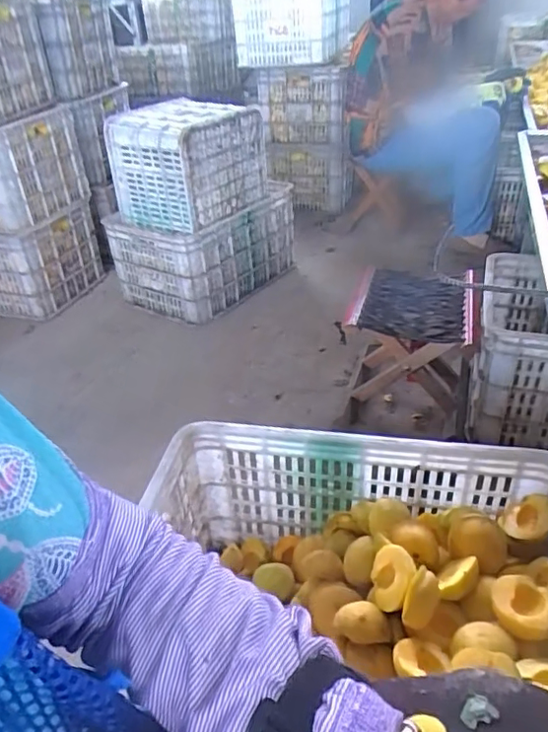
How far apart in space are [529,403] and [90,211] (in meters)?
1.408

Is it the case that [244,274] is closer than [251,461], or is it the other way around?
[251,461]

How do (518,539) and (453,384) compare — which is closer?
(518,539)

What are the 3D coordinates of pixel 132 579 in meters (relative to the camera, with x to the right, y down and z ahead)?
(-0.076, 0.114, 0.295)

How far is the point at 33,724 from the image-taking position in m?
0.223

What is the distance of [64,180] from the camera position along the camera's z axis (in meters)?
1.632

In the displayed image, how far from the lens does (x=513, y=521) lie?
0.724 meters

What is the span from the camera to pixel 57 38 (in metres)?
1.578

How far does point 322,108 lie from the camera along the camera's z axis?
6.614 ft

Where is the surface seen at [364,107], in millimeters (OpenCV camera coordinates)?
(305, -876, 1861)

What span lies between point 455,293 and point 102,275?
121.8cm

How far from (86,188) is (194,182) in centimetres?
53.1

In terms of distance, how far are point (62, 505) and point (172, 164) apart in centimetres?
127.3

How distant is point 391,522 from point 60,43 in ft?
5.329

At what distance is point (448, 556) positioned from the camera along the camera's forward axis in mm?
694

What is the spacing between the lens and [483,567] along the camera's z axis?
2.148 feet

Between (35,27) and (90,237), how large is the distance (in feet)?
1.931

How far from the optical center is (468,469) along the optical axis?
732mm

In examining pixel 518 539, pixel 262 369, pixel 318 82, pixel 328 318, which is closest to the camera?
pixel 518 539

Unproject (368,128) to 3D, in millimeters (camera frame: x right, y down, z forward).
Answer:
(324, -816, 1891)

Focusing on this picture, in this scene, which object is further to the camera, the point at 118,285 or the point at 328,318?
the point at 118,285

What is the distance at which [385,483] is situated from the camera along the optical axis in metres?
0.777

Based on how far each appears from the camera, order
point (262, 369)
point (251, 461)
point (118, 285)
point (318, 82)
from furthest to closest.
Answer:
point (318, 82), point (118, 285), point (262, 369), point (251, 461)
